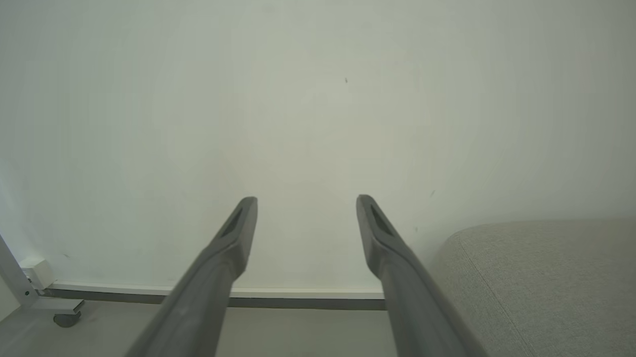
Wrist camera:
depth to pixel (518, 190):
0.519 m
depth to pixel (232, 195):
0.584 m
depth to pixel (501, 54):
0.434 m
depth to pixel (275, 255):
0.640 m
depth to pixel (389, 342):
0.577 m
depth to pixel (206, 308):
0.067 m
